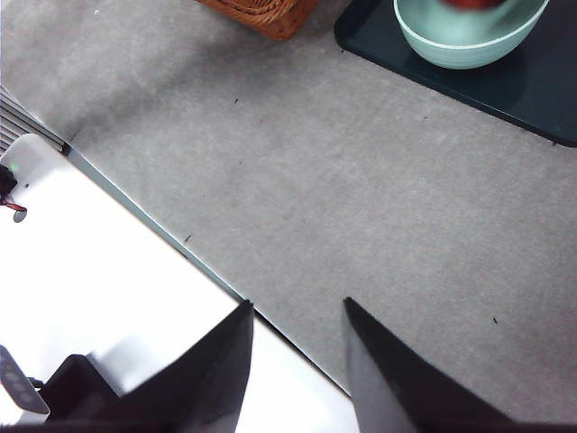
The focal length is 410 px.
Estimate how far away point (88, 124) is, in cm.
49.2
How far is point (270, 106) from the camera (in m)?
0.42
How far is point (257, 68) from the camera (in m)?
0.45
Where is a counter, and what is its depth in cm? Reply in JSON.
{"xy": [361, 199], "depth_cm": 35.5}
